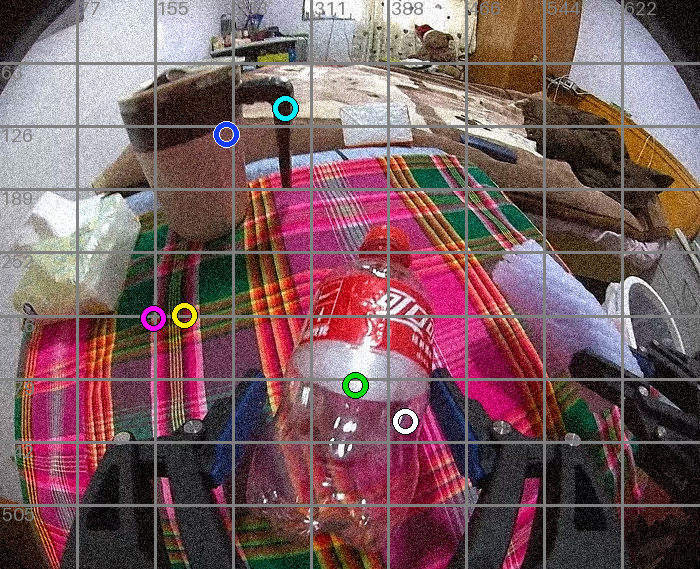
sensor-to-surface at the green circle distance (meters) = 0.084
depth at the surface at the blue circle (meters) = 0.132
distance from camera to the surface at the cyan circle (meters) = 0.138
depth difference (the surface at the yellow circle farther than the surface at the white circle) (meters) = 0.070
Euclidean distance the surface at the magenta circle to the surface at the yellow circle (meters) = 0.026
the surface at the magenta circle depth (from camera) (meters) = 0.151
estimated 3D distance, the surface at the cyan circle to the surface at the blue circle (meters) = 0.041
